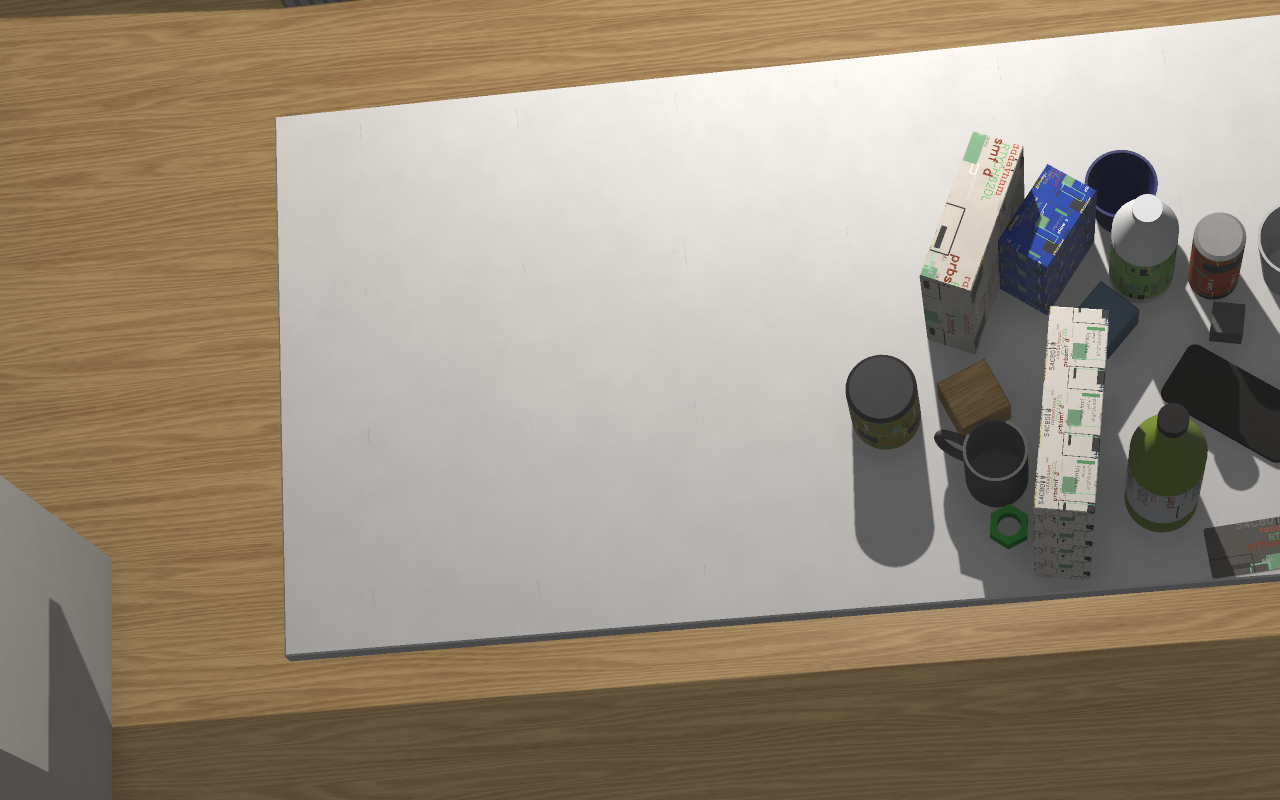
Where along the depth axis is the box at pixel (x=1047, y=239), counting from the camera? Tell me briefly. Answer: Maybe 2.97 metres.
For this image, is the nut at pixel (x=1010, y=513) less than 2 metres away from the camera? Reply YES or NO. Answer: NO
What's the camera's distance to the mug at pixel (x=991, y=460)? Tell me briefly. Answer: Its depth is about 3.07 metres.
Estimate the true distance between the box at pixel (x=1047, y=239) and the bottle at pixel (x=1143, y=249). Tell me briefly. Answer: Straight line: 0.10 metres.
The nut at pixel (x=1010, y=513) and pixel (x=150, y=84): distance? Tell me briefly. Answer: Roughly 1.85 metres in a straight line.
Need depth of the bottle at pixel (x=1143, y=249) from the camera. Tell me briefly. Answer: That's 2.96 metres.
